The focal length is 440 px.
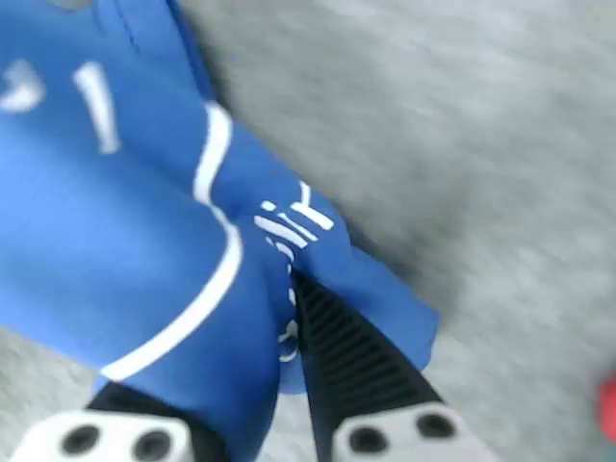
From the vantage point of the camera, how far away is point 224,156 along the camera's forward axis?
0.117 m

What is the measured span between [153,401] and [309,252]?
6.1cm

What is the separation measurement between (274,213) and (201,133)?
2.9 cm

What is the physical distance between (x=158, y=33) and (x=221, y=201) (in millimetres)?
44

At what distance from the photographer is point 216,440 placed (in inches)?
3.35

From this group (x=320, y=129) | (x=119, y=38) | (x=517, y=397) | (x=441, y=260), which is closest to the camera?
(x=119, y=38)

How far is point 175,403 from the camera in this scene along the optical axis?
8.3 cm

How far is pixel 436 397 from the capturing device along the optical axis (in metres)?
0.085

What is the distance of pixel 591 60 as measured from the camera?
0.121 m

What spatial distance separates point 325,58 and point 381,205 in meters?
0.051

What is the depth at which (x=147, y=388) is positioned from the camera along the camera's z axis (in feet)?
0.269

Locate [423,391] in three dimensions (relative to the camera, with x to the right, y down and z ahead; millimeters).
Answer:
(24, 33, 87)

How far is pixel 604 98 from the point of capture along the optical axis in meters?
0.126

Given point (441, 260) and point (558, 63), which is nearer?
point (558, 63)

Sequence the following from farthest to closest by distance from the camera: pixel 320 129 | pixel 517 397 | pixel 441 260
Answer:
pixel 517 397
pixel 441 260
pixel 320 129

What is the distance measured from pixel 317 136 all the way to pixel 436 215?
4.9 centimetres

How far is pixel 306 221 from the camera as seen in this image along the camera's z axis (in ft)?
0.414

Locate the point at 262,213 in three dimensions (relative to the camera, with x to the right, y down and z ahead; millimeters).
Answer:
(-12, -3, 123)

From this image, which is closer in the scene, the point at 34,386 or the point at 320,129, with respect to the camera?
the point at 320,129

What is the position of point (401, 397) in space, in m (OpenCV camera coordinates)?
(0.020, 0.034, 0.087)

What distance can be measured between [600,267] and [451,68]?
92 millimetres

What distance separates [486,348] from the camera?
0.177m
